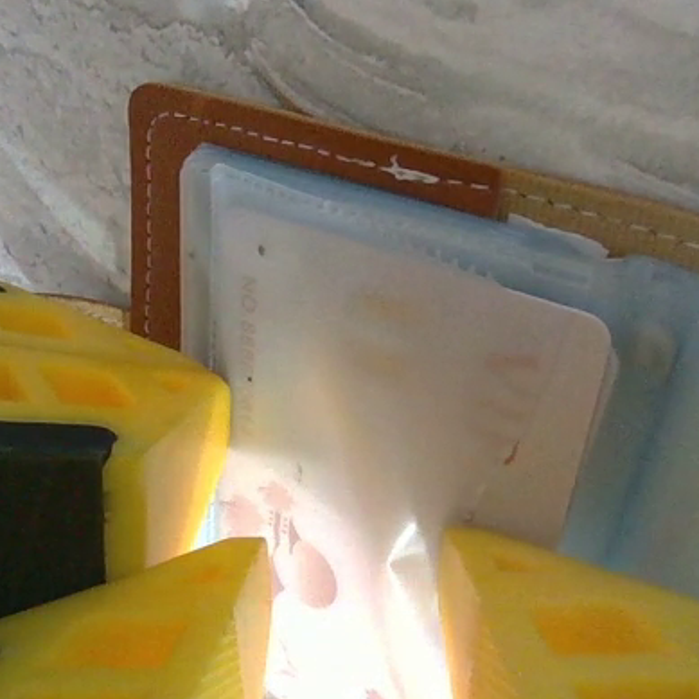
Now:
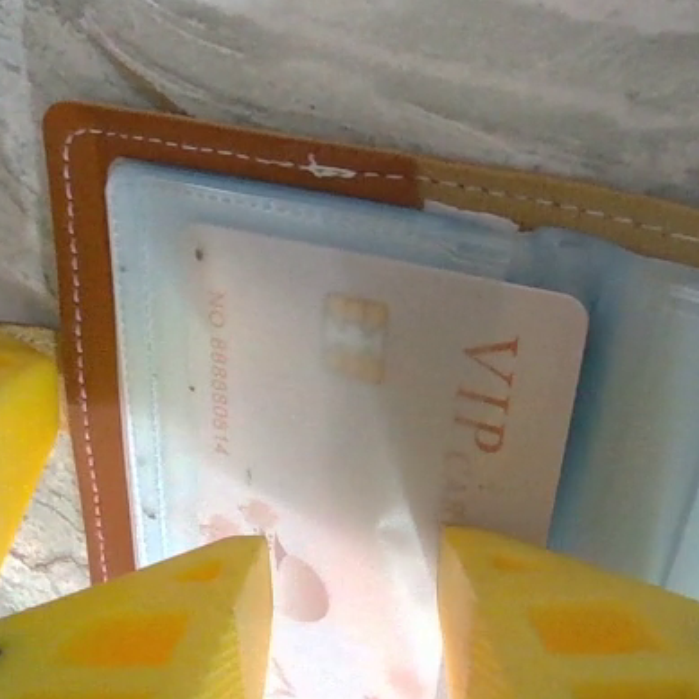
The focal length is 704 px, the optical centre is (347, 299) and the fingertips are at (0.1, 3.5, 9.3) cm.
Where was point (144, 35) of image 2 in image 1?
[315, 70]
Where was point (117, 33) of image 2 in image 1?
[285, 67]
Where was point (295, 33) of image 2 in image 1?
[490, 76]
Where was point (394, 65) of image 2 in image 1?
[606, 118]
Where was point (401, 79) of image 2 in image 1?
[613, 134]
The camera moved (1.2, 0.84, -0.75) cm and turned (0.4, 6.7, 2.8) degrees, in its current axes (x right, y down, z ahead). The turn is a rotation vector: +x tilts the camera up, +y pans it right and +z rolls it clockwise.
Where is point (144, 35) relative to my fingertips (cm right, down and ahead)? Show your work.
In image 1: (315, 70)
Lens distortion: small
Corrected for the turn = (315, 70) rotated by (-0.4, -6.7, -2.8) degrees = (221, 76)
Disparity in x = 221 - 144 = 77 px
Pixels from centre = 221 - 347 = -126 px
Depth = (focal length × move right - pixels from centre × move ahead) / disparity = (704 × 1.2 - (-126) × (-0.75)) / 77 = (844.8 - 94.5) / 77 = 750.3 / 77 = 9.7 cm
Right of the camera = (x - centre x) × depth / focal length = (144 - 347) × 9.7 / 704 = -2.8 cm
Down from the camera = (y - centre y) × depth / focal length = (35 - 299) × 9.7 / 704 = -3.6 cm
Offset = (right, down, depth) - fingertips = (-2.8, -3.6, 9.7) - (0.1, 3.5, 9.3) = (-2.9, -7.1, 0.4) cm
Between the fingers? no
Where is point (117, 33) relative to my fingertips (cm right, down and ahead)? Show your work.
In image 1: (285, 67)
Lens distortion: small
Corrected for the turn = (285, 67) rotated by (-0.4, -6.7, -2.8) degrees = (190, 74)
Disparity in x = 190 - 117 = 73 px
Pixels from centre = 190 - 347 = -157 px
Depth = (focal length × move right - pixels from centre × move ahead) / disparity = (704 × 1.2 - (-157) × (-0.75)) / 73 = (844.8 - 117.75) / 73 = 727.05 / 73 = 10.0 cm
Right of the camera = (x - centre x) × depth / focal length = (117 - 347) × 10.0 / 704 = -3.3 cm
Down from the camera = (y - centre y) × depth / focal length = (33 - 299) × 10.0 / 704 = -3.8 cm
Offset = (right, down, depth) - fingertips = (-3.3, -3.8, 10.0) - (0.1, 3.5, 9.3) = (-3.4, -7.3, 0.7) cm
Between the fingers? no
